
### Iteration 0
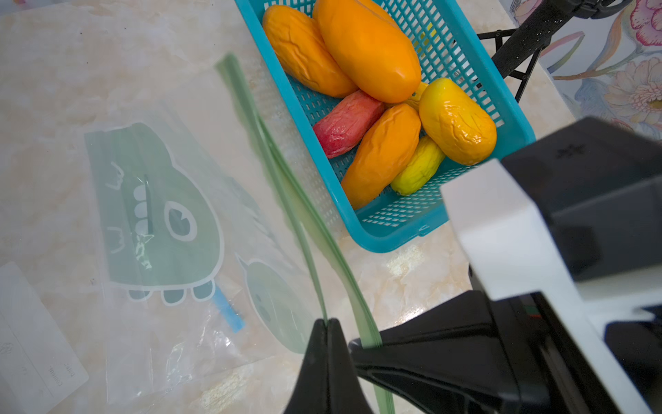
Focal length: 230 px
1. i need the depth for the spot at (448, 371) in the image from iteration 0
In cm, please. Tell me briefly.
Maybe 10.2 cm.
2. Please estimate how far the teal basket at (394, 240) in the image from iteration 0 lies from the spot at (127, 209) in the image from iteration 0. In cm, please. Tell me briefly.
Looks like 29.4 cm.

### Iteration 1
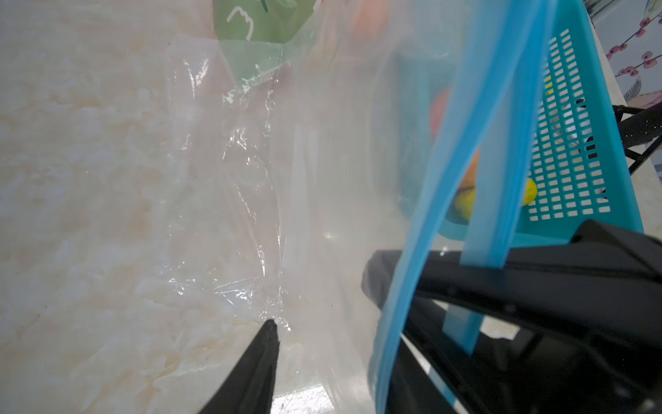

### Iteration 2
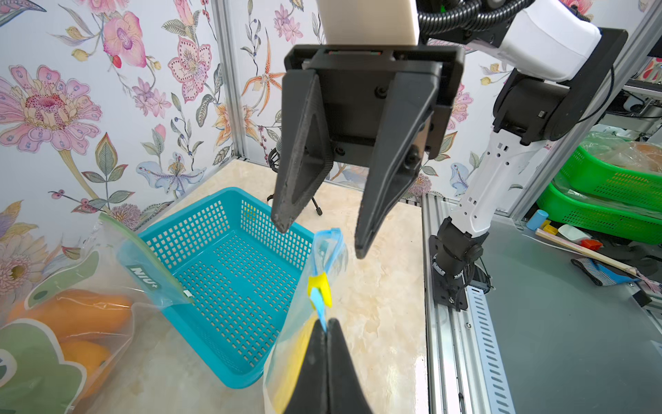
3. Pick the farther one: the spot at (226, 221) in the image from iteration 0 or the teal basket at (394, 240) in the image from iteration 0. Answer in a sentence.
The spot at (226, 221) in the image from iteration 0, it's more distant.
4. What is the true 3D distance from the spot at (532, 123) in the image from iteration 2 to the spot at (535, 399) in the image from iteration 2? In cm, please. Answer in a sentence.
The distance is about 43.2 cm.
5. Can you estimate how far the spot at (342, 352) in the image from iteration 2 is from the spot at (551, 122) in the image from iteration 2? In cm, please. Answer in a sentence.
It comes to 41.1 cm.
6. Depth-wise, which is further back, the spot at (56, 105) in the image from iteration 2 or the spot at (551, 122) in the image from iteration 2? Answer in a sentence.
The spot at (56, 105) in the image from iteration 2 is more distant.
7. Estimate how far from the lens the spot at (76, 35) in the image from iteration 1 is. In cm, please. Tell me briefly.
Maybe 27.3 cm.
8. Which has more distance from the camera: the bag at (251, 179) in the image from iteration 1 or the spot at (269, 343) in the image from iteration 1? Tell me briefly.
The bag at (251, 179) in the image from iteration 1.
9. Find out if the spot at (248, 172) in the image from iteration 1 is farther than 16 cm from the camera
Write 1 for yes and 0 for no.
1
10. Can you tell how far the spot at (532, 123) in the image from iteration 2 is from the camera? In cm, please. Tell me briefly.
Close to 33.3 cm.
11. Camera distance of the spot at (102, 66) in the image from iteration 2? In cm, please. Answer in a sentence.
The camera is 46.6 cm from the spot at (102, 66) in the image from iteration 2.
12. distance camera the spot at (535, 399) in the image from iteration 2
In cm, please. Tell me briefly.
Looks like 39.8 cm.
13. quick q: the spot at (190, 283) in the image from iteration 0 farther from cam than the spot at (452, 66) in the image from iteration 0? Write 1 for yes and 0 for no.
0
